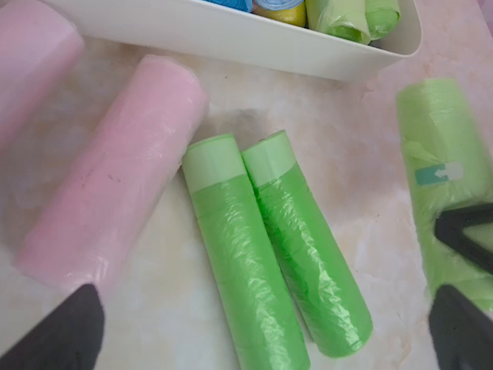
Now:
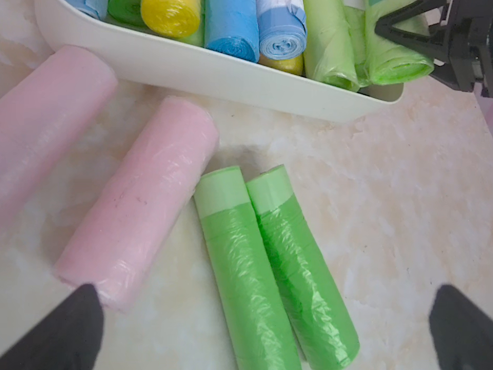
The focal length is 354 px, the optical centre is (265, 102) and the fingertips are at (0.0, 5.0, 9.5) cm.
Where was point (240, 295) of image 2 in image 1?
[237, 278]
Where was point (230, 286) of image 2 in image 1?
[226, 269]
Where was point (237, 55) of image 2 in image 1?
[226, 3]
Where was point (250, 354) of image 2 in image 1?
[250, 342]
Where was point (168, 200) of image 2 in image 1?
[147, 176]
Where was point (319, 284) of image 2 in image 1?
[326, 262]
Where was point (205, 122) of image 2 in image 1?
[190, 84]
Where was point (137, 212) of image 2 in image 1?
[109, 191]
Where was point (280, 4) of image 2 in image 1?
out of view
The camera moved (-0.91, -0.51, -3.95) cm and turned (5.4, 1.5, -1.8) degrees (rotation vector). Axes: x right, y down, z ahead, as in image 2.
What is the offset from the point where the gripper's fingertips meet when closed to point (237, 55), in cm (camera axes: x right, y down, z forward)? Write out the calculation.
In image 1: (226, 3)
Lens distortion: small, but non-square pixels can throw off triangulation
Depth by eye ≈ 29.5 cm
Right of the camera ≈ -2.3 cm
Down from the camera ≈ -3.7 cm
Offset = (right, down, depth) − fingertips = (-2.3, -3.7, 29.5) − (0.0, 5.0, 9.5) = (-2.3, -8.7, 20.0) cm
Between the fingers? no
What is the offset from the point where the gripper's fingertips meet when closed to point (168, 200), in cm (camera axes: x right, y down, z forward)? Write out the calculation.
In image 1: (147, 176)
Lens distortion: small
Corrected for the turn = (147, 176) rotated by (-5.4, -1.5, 1.8) degrees = (131, 208)
Shift in x = 131 − 168 = -37 px
Pixels from centre = 131 − 265 = -134 px
Depth = (focal length × move right − pixels from centre × move ahead) ÷ shift = (354 × (-0.91) − (-134) × (-3.95)) ÷ (-37) = (-322.14 − 529.3) ÷ (-37) = -851.44 ÷ (-37) = 23.0 cm
Right of the camera ≈ -6.3 cm
Down from the camera ≈ 5.9 cm
Offset = (right, down, depth) − fingertips = (-6.3, 5.9, 23.0) − (0.0, 5.0, 9.5) = (-6.3, 0.9, 13.5) cm
Between the fingers? no
